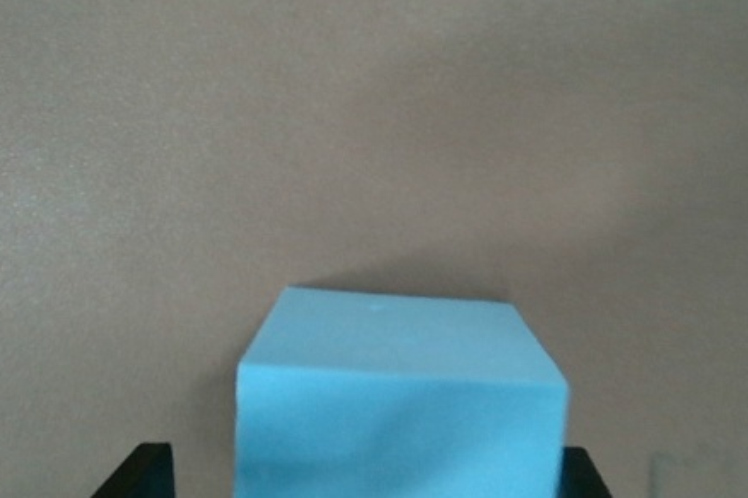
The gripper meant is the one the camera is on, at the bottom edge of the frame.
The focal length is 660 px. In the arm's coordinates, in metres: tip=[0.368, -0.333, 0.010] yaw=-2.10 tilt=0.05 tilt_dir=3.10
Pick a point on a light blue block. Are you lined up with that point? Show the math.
Light blue block: pixel (400, 437)
Going straight down, the gripper lands at: (361, 485)
Gap right in the picture ≈ 0.010 m
Gap up in the picture ≈ 0.031 m
Picture right, in the arm's axes = (cos(yaw), sin(yaw)) = (cos(-2.10), sin(-2.10)) = (-0.505, -0.863)
Picture up, in the arm's axes = (-sin(yaw), cos(yaw)) = (0.863, -0.505)
Move = gap right · picture right + gap up · picture up = 0.010 · (-0.505, -0.863) + 0.031 · (0.863, -0.505) = (0.022, -0.024) m
Goal = tip + move = (0.368, -0.333) + (0.022, -0.024) = (0.390, -0.357) m
Distance to move = √(0.022² + (-0.024)²) = 0.033 m
Lined up (within 0.02 m)? 0.033 ≥ 0.02, so no
